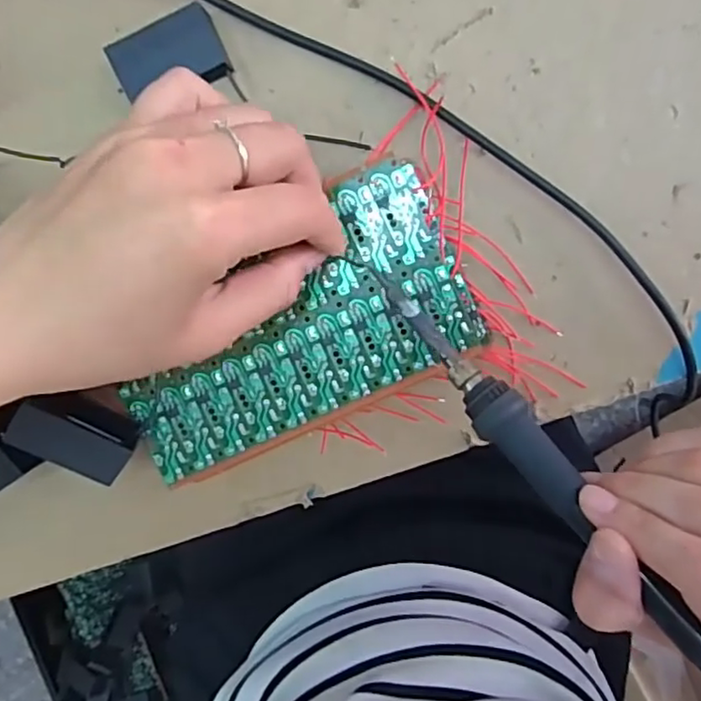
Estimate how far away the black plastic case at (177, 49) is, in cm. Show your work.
Edges: (119, 84), (220, 36)
True size ≈ 5.2 cm
Apparent size = √((220 - 119)² + (84 - 36)²) = 112 px
Focal length ≈ 630 px
Depth = focal length × true size / apparent size = 630 × 5.2 / 112 = 29.2 cm
